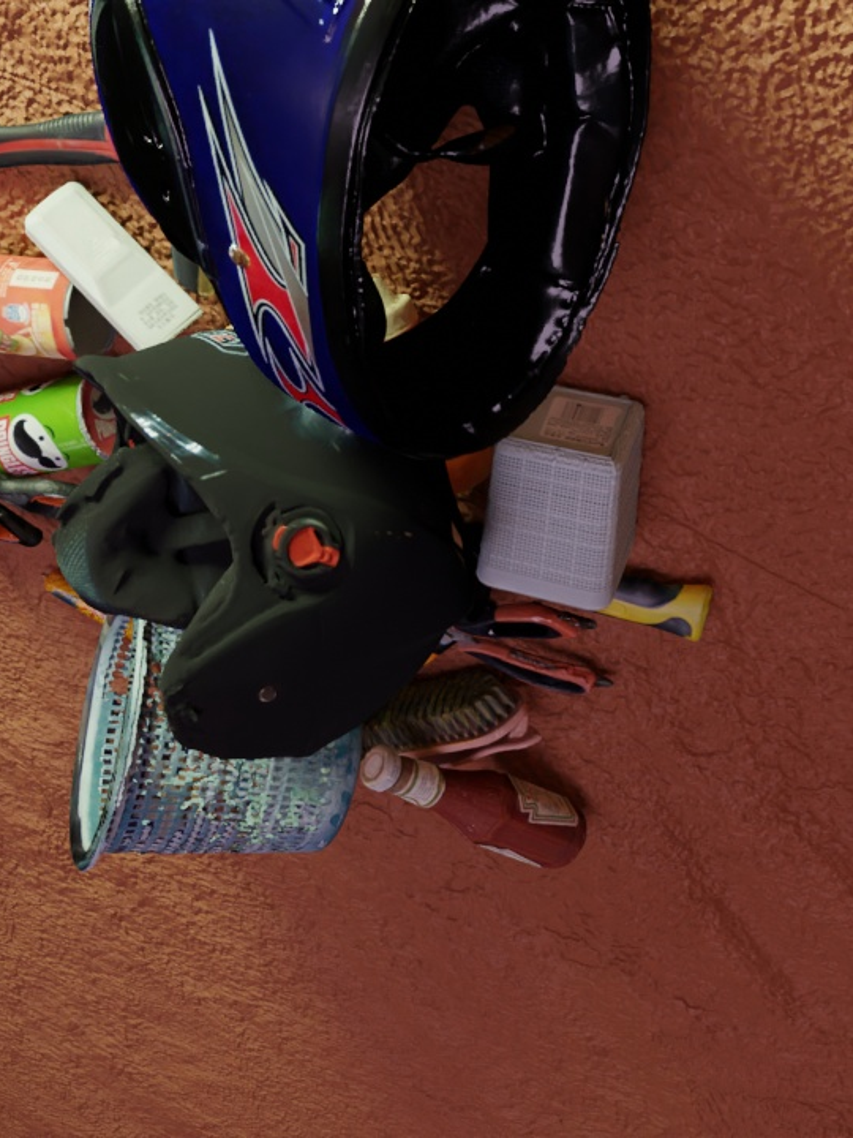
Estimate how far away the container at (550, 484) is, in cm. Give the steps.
Endpoints: (580, 389), (547, 602)
True size ~ 13.7 cm
Size in the image = sqrt((580 - 547)**2 + (602 - 389)**2) = 216 px
Focal length ~ 1450 px
Distance from the camera = focal length * true size / size in the image = 1450 * 13.7 / 216 = 92.0 cm
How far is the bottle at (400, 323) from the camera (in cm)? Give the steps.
Endpoints: (373, 274), (471, 495)
True size ~ 15.5 cm
Size in the image = sqrt((471 - 373)**2 + (495 - 274)**2) = 242 px
Distance from the camera = focal length * true size / size in the image = 1450 * 15.5 / 242 = 92.9 cm
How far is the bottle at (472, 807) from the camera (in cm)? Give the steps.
Endpoints: (361, 760), (584, 844)
True size ~ 18.6 cm
Size in the image = sqrt((584 - 361)**2 + (844 - 760)**2) = 238 px
Distance from the camera = focal length * true size / size in the image = 1450 * 18.6 / 238 = 113.3 cm
